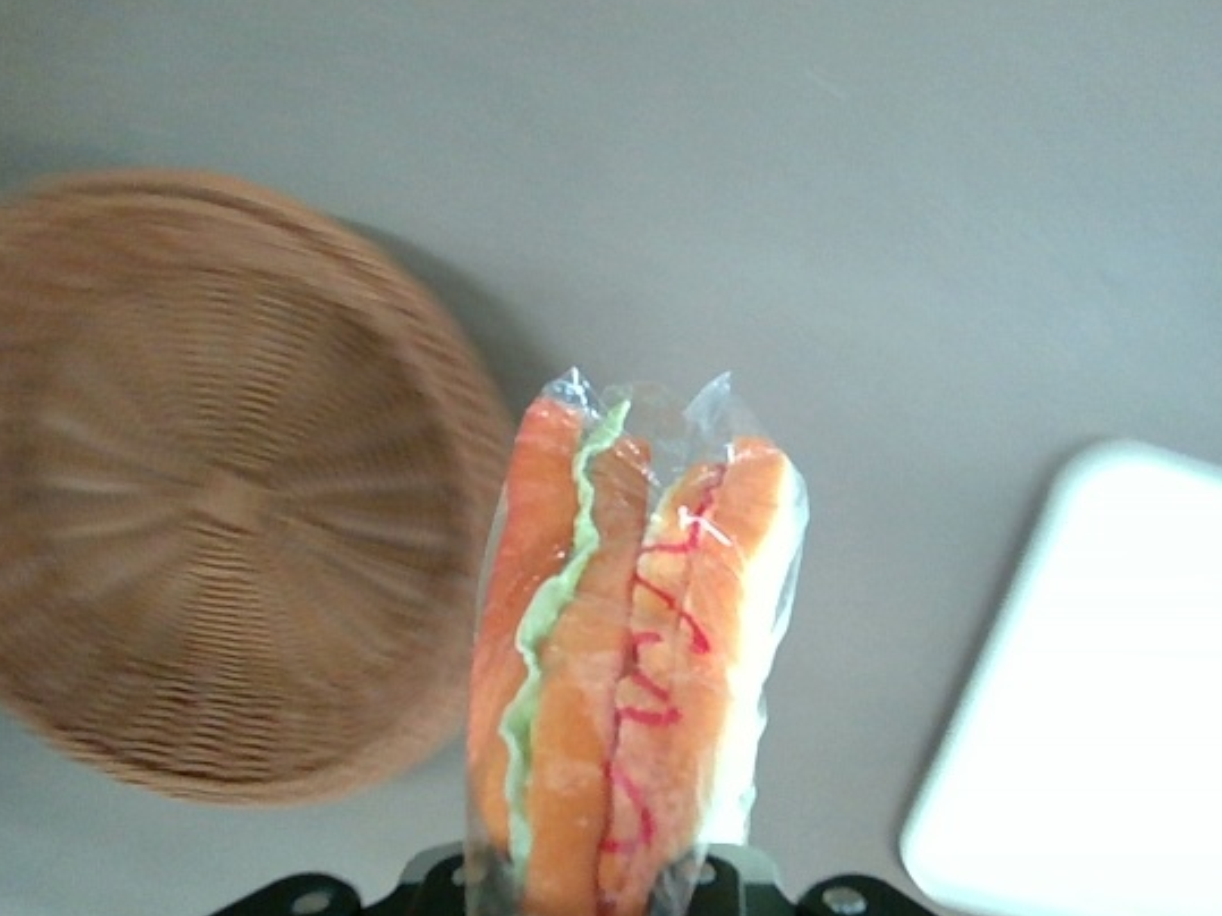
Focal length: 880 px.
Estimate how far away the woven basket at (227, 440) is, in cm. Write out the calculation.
True size ≈ 28.7 cm
Opposite edges: (226, 180), (226, 801)
Size in pixels = 801 − 180 = 621 px
Distance = focal length × true size ÷ size in pixels = 880 × 28.7 ÷ 621 = 40.7 cm
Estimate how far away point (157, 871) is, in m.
0.51
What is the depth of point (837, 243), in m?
0.40
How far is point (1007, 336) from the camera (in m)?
0.41
